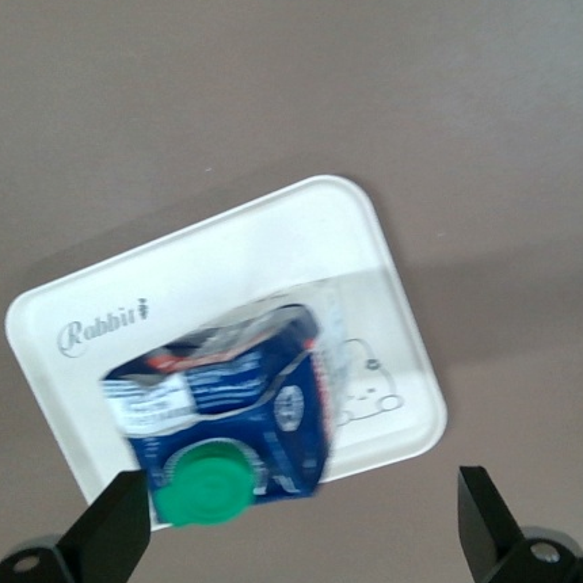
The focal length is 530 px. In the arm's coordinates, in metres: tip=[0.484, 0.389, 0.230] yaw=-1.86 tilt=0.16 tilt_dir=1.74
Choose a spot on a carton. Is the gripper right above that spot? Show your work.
Carton: pixel (242, 412)
Where the gripper would land: (364, 309)
Gap right in the image ≈ -0.026 m
Gap up in the image ≈ 0.010 m (measured parallel to the ground, though from here the point appears below the landing spot)
Image right, in the arm's axes = (cos(yaw), sin(yaw)) = (cos(-1.86), sin(-1.86)) = (-0.285, -0.958)
Image up, in the arm's axes = (-sin(yaw), cos(yaw)) = (0.958, -0.285)
Move = gap right * image right + gap up * image up = -0.026 * (-0.285, -0.958) + 0.010 * (0.958, -0.285) = (0.017, 0.022) m
New position = tip + move = (0.484, 0.389) + (0.017, 0.022) = (0.501, 0.411) m
Length of the move = sqrt(0.017^2 + 0.022^2) = 0.028 m
Lined up (within 0.02 m)? 0.028 >= 0.02, so no
